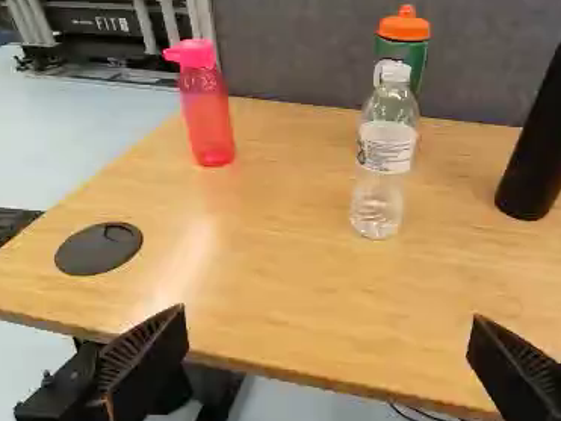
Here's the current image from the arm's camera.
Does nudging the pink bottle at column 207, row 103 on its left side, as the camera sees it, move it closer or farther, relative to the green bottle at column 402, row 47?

closer

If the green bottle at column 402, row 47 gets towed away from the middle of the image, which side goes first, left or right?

right

